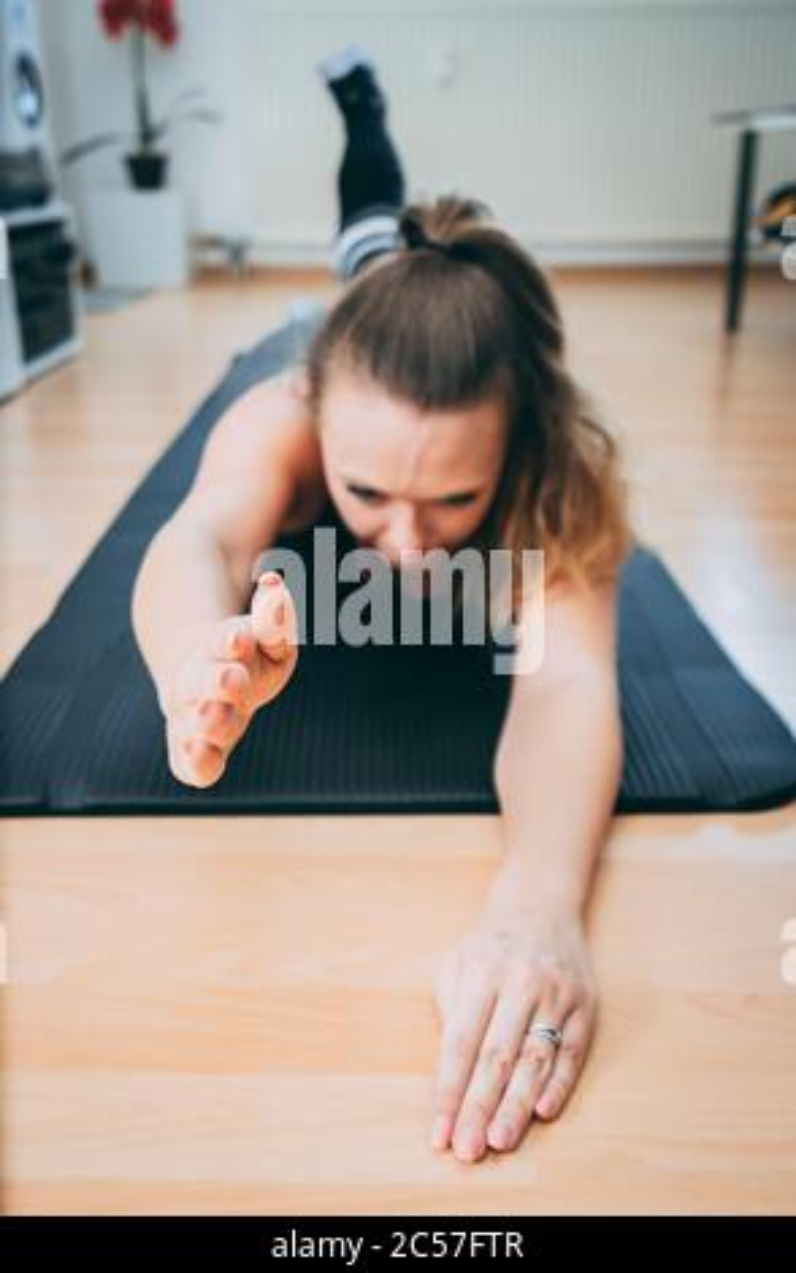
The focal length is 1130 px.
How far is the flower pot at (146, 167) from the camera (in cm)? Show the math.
Opposite edges: (125, 166), (168, 166)
Real span ≈ 11.4 cm
Apparent span = 168 - 125 = 43 px
Distance = focal length × real span / apparent span = 1130 × 11.4 / 43 = 299.6 cm
